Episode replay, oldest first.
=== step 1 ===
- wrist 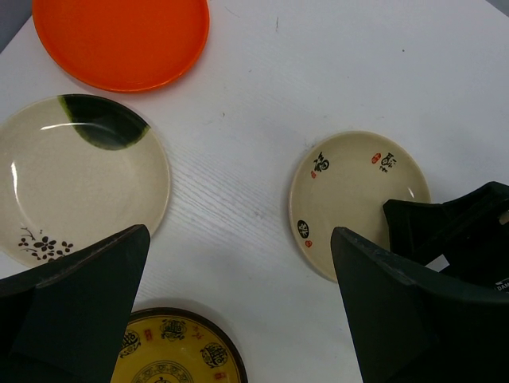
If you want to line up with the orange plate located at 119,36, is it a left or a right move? left
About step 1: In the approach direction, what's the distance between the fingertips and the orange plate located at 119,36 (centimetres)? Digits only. 21.4
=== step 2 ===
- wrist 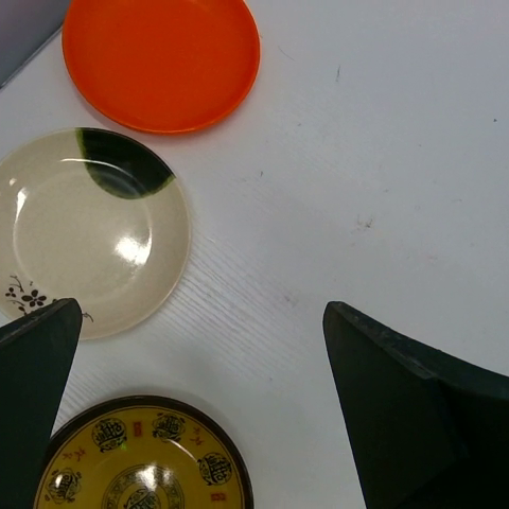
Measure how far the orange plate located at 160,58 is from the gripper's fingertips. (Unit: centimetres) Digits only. 25.3
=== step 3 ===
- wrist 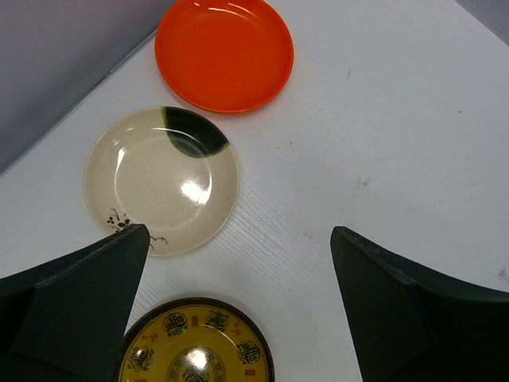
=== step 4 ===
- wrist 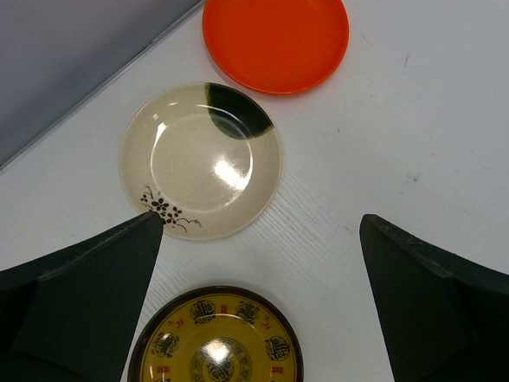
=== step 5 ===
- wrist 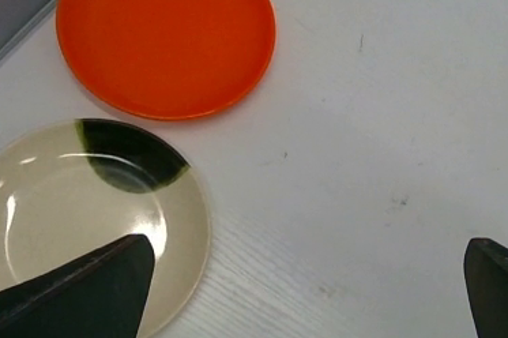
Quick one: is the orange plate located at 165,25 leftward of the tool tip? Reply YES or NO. YES.
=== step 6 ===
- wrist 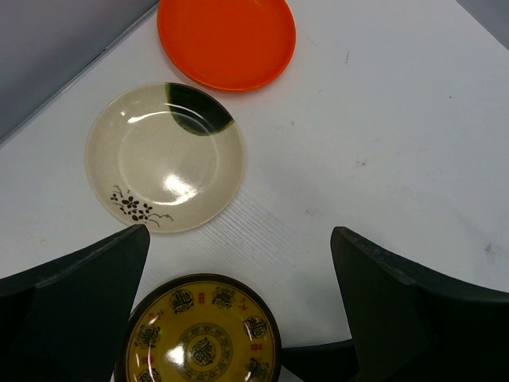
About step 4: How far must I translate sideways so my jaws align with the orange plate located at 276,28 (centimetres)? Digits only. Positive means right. 0.7
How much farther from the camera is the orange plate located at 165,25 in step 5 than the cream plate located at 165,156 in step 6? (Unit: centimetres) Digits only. 7.5
